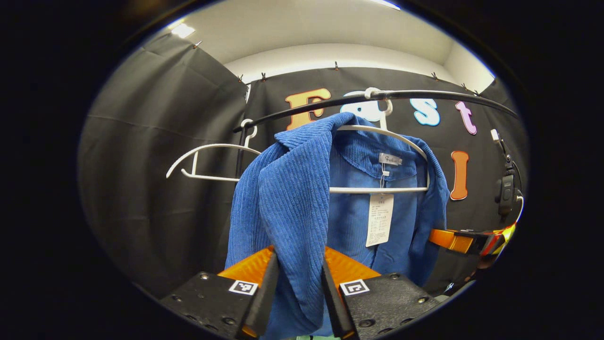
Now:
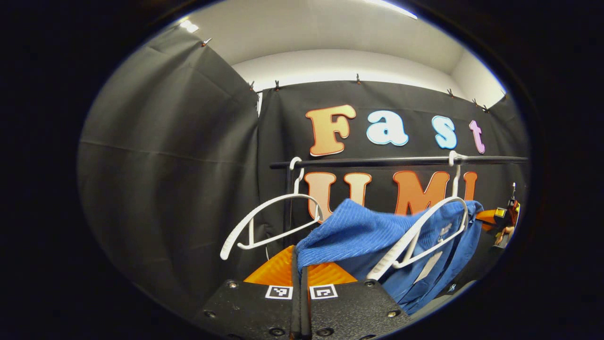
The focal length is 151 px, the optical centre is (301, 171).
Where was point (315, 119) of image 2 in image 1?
[293, 102]
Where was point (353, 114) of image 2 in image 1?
[327, 96]
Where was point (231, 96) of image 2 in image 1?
[220, 86]
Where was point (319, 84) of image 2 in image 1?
[299, 73]
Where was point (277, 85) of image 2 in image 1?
[264, 76]
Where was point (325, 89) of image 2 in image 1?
[305, 77]
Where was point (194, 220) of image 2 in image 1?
[178, 185]
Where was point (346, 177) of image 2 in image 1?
hidden
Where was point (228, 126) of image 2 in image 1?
[216, 111]
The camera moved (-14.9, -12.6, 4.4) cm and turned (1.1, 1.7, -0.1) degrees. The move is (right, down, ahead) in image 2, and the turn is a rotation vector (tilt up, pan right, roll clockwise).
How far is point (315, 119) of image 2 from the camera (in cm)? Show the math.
Match in image 1: (293, 102)
Lens distortion: too large to triangulate
Estimated depth ≈ 79.1 cm
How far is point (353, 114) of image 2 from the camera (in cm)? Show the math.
Match in image 1: (327, 96)
Lens distortion: too large to triangulate
Estimated depth ≈ 73.3 cm
